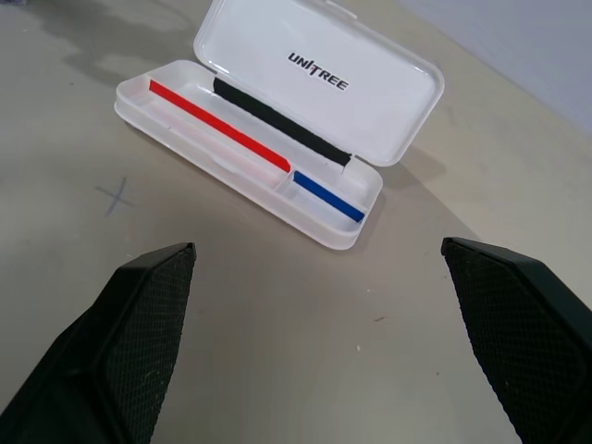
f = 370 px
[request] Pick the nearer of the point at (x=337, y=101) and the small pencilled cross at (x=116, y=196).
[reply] small pencilled cross at (x=116, y=196)
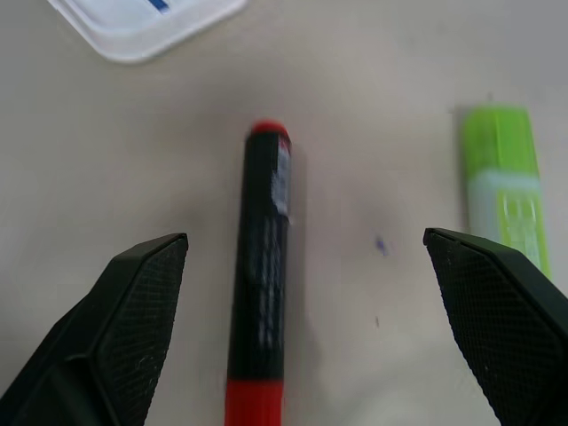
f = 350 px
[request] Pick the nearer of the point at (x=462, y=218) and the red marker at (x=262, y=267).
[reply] red marker at (x=262, y=267)
